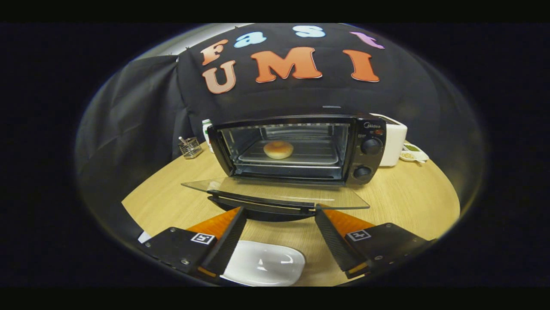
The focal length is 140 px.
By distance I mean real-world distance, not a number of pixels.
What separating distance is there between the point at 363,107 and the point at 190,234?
913 mm

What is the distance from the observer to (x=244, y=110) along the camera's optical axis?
0.904m

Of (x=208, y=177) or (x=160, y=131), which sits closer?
(x=208, y=177)

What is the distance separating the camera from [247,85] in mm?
774

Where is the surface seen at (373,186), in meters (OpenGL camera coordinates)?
(0.241, -0.075, -0.293)

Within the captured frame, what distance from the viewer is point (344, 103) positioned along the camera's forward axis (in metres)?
0.684

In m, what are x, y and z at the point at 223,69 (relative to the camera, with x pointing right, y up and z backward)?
(-0.376, 0.716, -0.718)

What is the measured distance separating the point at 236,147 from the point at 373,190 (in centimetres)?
37.6

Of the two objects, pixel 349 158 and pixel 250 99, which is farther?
pixel 250 99

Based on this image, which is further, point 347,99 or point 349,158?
point 347,99

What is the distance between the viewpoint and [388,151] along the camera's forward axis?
12.11 inches

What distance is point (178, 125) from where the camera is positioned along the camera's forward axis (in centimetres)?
99.2

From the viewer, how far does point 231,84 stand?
78.9 centimetres

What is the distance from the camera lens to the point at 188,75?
0.776m

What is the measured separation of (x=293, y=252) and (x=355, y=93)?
85.3cm

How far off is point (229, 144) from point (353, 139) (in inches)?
11.08

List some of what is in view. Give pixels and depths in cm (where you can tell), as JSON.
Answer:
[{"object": "white bottle", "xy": [207, 133]}, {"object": "wire holder", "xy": [190, 147]}, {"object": "black toaster oven", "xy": [300, 148]}, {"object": "round golden bun", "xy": [278, 149], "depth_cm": 35.1}, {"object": "white appliance", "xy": [393, 140], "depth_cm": 28.2}, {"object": "round wooden table", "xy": [408, 202]}]

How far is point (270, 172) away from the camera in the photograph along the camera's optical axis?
34.8cm
